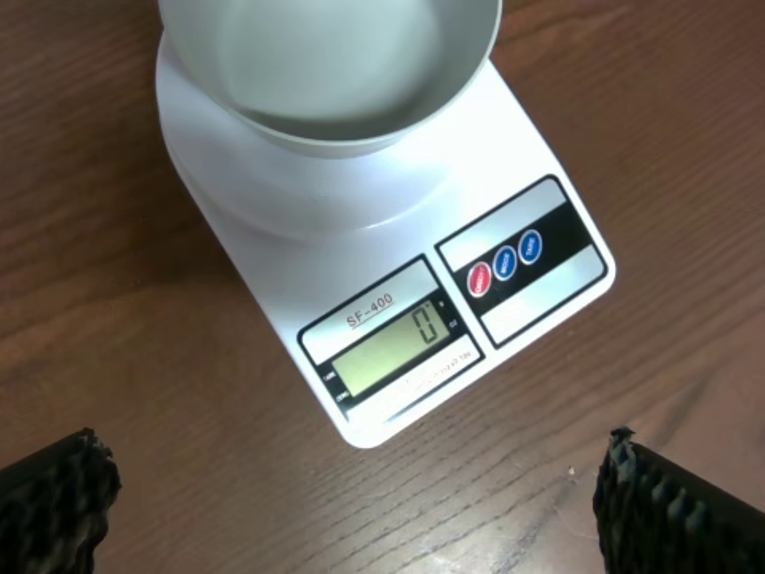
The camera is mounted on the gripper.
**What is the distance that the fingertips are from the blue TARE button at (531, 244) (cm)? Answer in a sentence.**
The fingertips are 17.3 cm from the blue TARE button at (531, 244).

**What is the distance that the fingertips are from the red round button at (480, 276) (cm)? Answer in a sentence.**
The fingertips are 15.6 cm from the red round button at (480, 276).

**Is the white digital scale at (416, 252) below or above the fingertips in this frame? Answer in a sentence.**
The white digital scale at (416, 252) appears above the fingertips in the frame.

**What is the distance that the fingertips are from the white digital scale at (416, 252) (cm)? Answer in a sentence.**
The fingertips are 14.8 cm from the white digital scale at (416, 252).

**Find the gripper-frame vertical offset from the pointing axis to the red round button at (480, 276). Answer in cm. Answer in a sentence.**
The up/down offset of the red round button at (480, 276) from the tool axis, in the end effector's frame, is 2.7 cm down.

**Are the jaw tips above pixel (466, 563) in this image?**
Yes.

